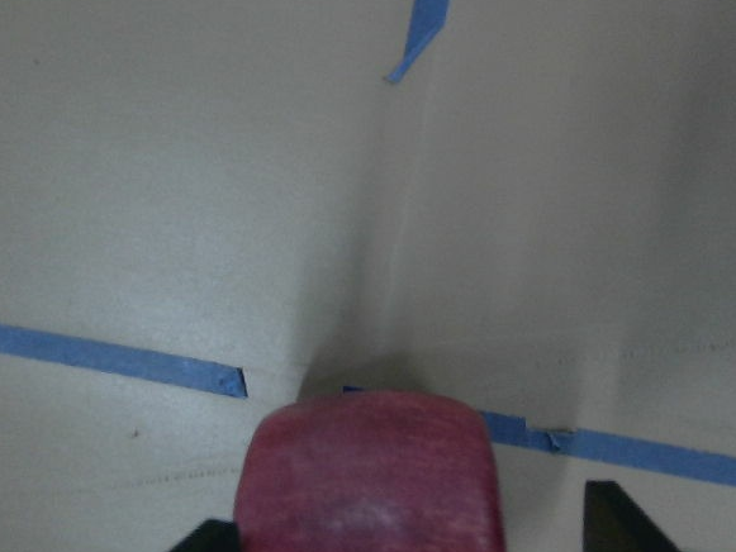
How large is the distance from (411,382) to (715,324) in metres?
0.089

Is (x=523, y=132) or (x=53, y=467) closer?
(x=523, y=132)

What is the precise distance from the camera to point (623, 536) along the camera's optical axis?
12.2 cm

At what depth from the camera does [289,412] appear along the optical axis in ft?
0.455

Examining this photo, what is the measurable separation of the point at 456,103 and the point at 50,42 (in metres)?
0.116

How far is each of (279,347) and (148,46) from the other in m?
0.093

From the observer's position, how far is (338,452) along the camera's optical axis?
0.124 metres

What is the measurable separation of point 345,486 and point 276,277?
0.072 meters

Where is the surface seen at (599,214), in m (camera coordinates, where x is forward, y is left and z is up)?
(0.167, -0.065, 0.017)

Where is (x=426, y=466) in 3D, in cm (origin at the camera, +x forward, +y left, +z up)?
(12.1, -1.2, -3.9)

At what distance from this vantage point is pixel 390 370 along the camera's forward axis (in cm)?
17.6

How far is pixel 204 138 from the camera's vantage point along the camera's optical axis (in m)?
0.168

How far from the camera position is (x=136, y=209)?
0.172 m

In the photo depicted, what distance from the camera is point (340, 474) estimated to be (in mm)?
120

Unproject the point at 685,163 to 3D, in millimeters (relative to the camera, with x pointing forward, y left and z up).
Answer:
(164, -87, 31)

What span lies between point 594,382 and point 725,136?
77mm

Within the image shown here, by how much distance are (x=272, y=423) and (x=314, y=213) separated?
0.205 ft

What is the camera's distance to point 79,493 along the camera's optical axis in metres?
0.186

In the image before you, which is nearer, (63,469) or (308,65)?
(308,65)

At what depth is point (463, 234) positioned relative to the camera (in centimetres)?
16.9

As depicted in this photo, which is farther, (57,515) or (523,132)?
(57,515)
